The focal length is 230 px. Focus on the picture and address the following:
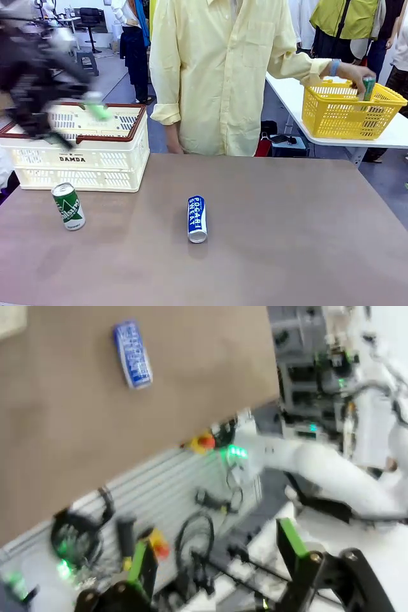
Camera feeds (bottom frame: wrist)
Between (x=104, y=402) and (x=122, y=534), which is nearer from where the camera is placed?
(x=104, y=402)

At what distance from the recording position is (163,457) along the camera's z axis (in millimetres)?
708

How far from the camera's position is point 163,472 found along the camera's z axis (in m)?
0.72

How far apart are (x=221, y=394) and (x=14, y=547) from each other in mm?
717

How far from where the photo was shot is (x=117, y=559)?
627 mm

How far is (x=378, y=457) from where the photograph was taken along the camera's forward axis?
207.5cm

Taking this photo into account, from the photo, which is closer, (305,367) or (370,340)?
(370,340)

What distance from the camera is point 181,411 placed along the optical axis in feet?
1.87

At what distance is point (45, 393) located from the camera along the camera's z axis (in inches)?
13.59

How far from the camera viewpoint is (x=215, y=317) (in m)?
0.58

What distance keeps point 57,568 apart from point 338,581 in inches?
23.97

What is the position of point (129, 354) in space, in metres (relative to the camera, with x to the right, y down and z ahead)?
(-0.146, -0.212, 0.402)

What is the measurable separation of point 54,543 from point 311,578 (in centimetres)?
59.2

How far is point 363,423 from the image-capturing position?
210.7 cm

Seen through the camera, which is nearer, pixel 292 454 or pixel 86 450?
pixel 86 450

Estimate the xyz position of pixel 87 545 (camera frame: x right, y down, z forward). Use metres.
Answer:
(-0.317, 0.224, 0.545)

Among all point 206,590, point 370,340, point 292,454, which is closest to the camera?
point 292,454

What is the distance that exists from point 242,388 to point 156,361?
0.32 meters

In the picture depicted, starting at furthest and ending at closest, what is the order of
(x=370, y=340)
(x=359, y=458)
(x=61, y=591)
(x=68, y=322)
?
(x=359, y=458) > (x=370, y=340) > (x=61, y=591) > (x=68, y=322)

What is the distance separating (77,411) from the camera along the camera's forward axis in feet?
1.30

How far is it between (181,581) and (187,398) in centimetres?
68.3

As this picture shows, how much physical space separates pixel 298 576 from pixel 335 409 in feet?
8.14

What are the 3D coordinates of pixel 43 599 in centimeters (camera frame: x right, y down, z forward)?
(-42.3, 35.8, 42.0)
